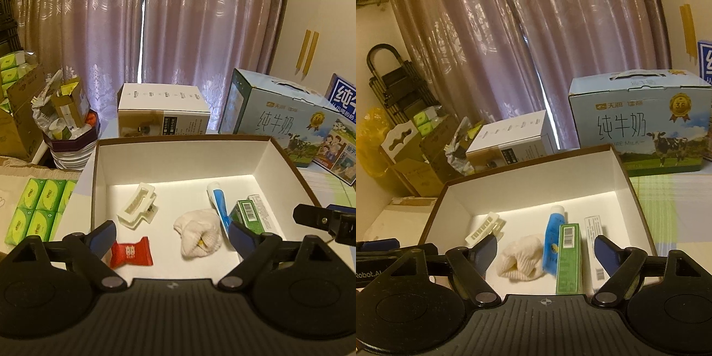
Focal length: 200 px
Which of the white carton @ x=593, y=228 and the spot at pixel x=638, y=237 is at the greater distance from the camera?
A: the spot at pixel x=638, y=237 B: the white carton @ x=593, y=228
Answer:
B
Let me know the depth of the spot at pixel x=385, y=261.
A: 103.8 cm B: 24.0 cm C: 49.9 cm D: 11.5 cm
Answer:
D
Of the sock @ x=522, y=260 and the spot at pixel x=396, y=202, which lies nearer to the camera?
A: the sock @ x=522, y=260 B: the spot at pixel x=396, y=202
Answer:
A
i need the depth for the checked cloth @ x=697, y=219
A: 45.4 cm B: 27.8 cm
Answer:
B
How much distance separates the camera from the spot at pixel x=529, y=23?
A: 63.4 cm B: 98.4 cm
Answer:
B
How far would I have to move to get from the sock @ x=522, y=260 to the checked cloth @ x=697, y=219 in a straight line?
A: 9.1 cm B: 17.0 cm C: 4.9 cm D: 31.8 cm
Answer:
D
What depth does the camera see the spot at pixel x=474, y=195 at?
A: 29.0 cm B: 42.5 cm C: 62.5 cm D: 91.7 cm
Answer:
B
When you look at this photo, can you tell me which of the two, the spot at pixel x=467, y=263 or the spot at pixel x=711, y=99, is positioned farther away from the camera that took it?
A: the spot at pixel x=711, y=99 B: the spot at pixel x=467, y=263
Answer:
A
